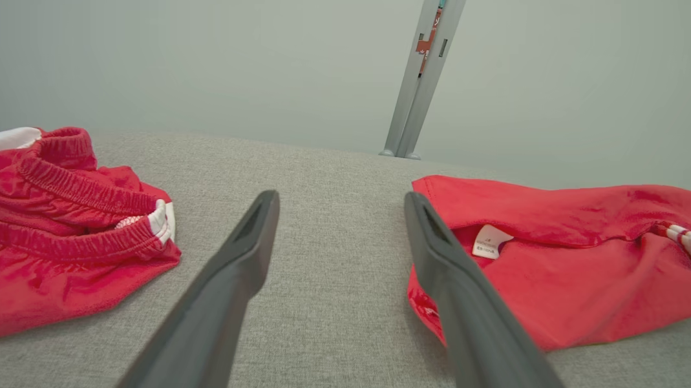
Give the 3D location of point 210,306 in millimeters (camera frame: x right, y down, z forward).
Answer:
(-28, 24, 66)

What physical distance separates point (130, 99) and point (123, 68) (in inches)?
2.51

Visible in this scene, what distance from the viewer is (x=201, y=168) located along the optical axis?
12.82 inches

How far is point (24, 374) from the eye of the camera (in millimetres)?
149

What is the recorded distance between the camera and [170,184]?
11.48 inches

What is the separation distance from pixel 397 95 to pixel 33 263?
0.645 metres

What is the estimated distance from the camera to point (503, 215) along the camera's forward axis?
0.876 ft

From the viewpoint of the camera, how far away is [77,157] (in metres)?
0.216

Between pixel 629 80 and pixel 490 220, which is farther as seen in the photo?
pixel 629 80

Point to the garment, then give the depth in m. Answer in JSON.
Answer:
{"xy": [565, 286], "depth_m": 0.236}

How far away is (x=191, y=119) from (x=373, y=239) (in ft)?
1.899

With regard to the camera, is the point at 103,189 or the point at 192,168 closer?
the point at 103,189

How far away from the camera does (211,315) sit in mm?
65

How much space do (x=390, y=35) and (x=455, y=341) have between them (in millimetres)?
649

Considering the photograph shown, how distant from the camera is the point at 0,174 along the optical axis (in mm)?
186

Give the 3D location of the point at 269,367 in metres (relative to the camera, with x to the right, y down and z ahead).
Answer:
(-0.043, 0.098, 0.177)

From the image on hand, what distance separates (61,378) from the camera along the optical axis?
152 mm
